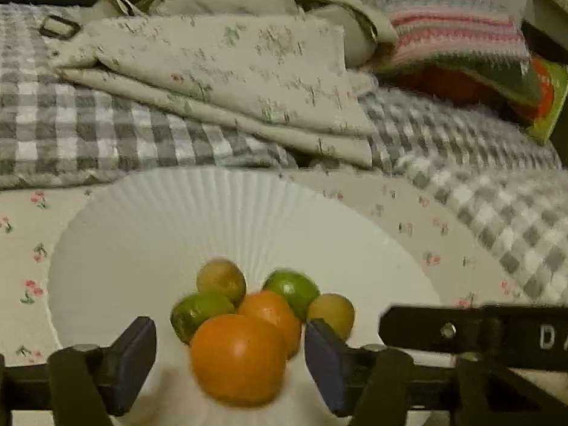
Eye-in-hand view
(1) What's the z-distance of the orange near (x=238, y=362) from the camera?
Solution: About 17.9 centimeters.
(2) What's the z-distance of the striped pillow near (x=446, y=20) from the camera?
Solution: About 52.4 centimeters.
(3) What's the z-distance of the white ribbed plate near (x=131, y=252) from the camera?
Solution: About 24.5 centimeters.
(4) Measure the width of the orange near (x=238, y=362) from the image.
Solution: It measures about 4.2 centimeters.
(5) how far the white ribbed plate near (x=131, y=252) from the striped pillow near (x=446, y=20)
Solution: Straight line: 53.6 centimeters.
